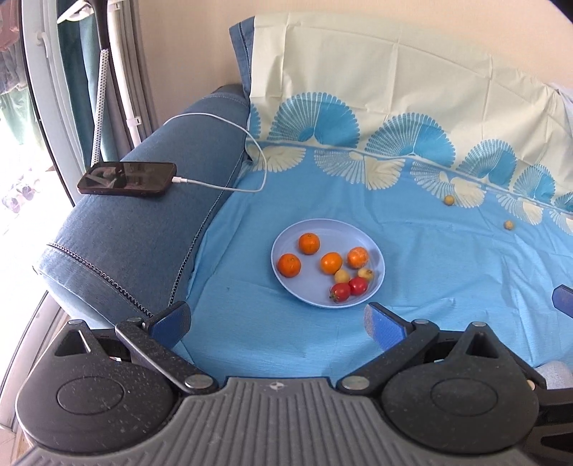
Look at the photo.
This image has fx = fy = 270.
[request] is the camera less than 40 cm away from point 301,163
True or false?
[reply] false
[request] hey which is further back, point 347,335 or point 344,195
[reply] point 344,195
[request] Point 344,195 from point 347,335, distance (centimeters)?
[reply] ~33.7 cm
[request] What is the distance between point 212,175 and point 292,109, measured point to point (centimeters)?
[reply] ~32.7 cm
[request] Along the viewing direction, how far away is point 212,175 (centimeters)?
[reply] ~49.3 cm
